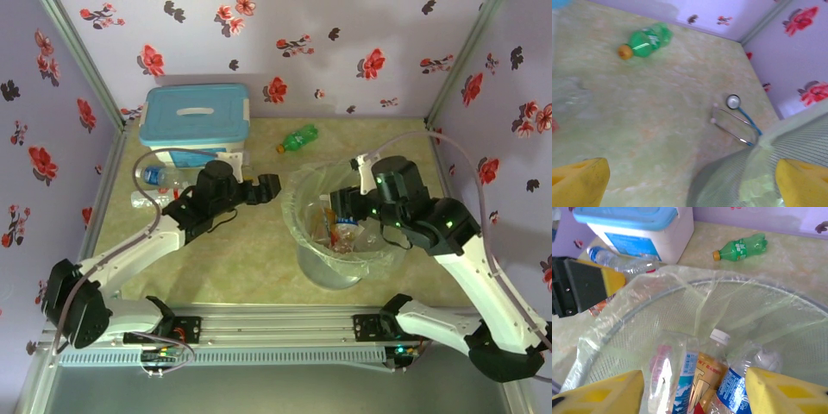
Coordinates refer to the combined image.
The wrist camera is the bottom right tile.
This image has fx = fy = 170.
Give the fingertip-relative position of the blue-white label seen at (686, 377), gripper frame. Roughly is fine. Reply in plain English.
=> Should be 7 millimetres to the left, 87 millimetres down and 82 millimetres forward.
